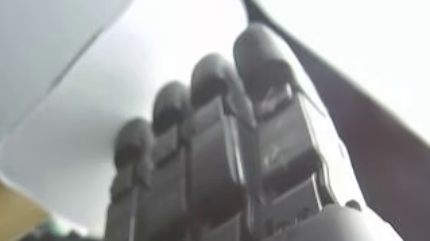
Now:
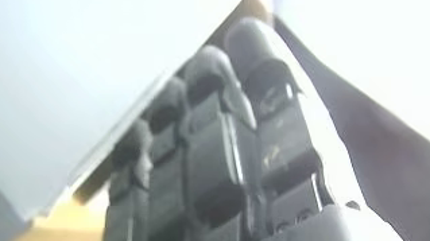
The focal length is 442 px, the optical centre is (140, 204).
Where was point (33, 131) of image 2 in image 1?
out of view
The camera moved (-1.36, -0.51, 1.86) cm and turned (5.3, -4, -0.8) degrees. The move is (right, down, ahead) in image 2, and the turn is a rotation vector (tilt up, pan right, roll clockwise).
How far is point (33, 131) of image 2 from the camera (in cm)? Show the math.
Same point in image 1: out of view, so can't triangulate
Estimated depth ~ 18.5 cm
